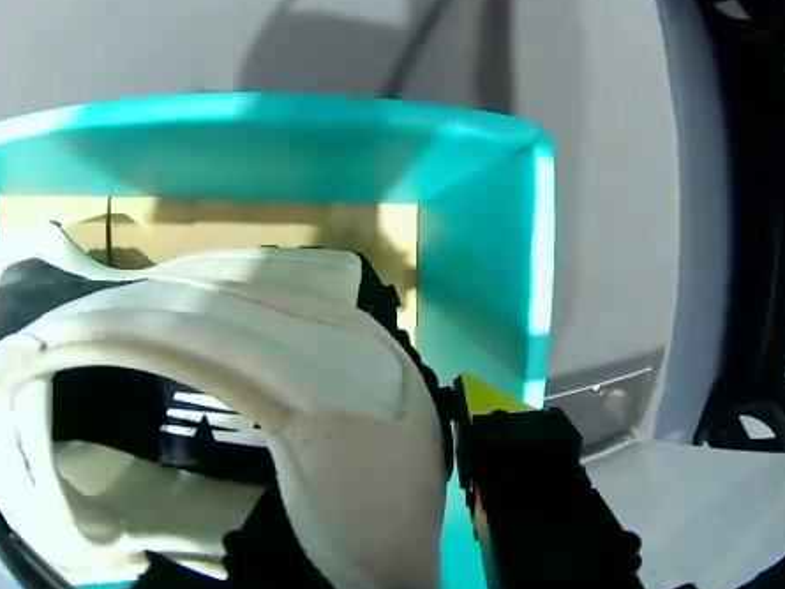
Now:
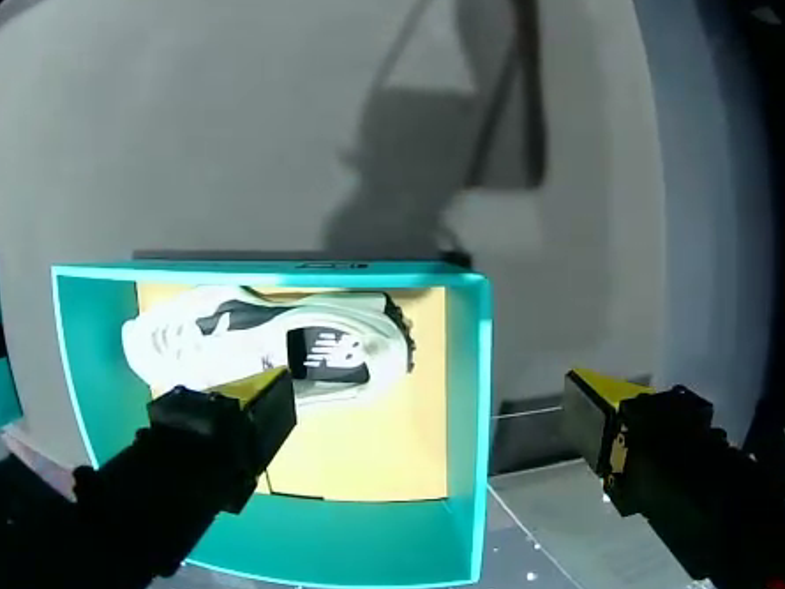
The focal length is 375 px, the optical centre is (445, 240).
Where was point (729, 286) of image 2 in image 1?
[684, 270]
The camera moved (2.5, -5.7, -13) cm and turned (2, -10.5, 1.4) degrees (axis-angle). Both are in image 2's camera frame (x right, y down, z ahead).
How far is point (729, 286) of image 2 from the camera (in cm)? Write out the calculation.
Same point in image 1: (684, 270)
Lens distortion: too large to triangulate
Depth: about 135.4 cm
